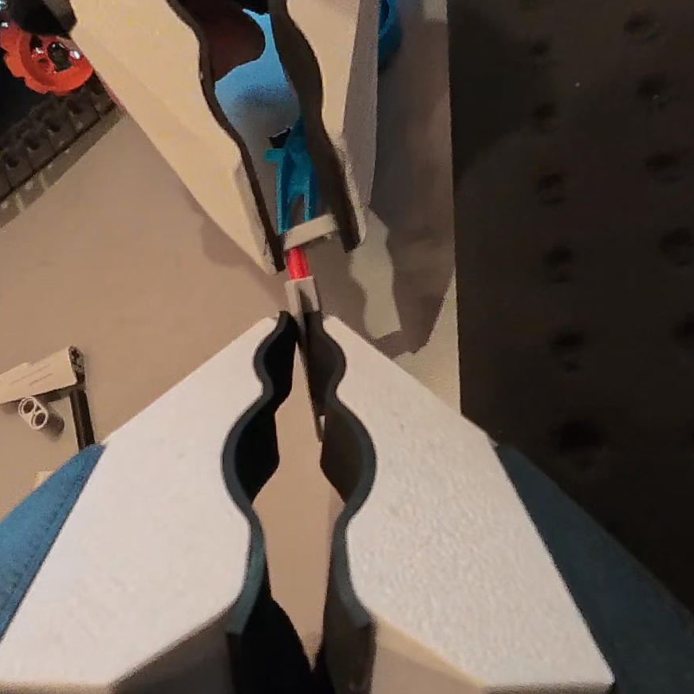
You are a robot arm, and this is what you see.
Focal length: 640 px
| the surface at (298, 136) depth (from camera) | 204 mm |
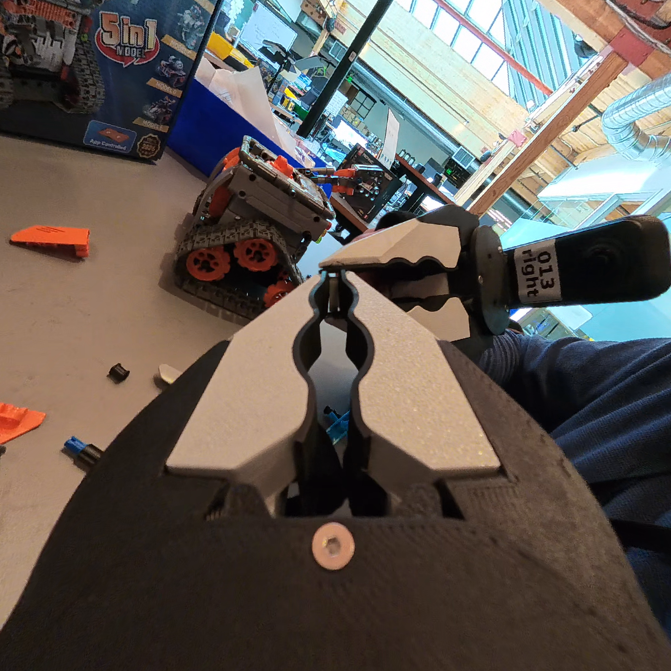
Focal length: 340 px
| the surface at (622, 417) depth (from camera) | 293 mm |
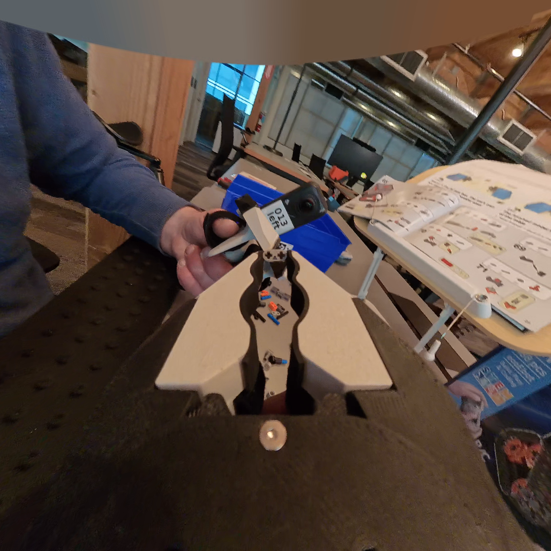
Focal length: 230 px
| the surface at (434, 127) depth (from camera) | 4938 mm |
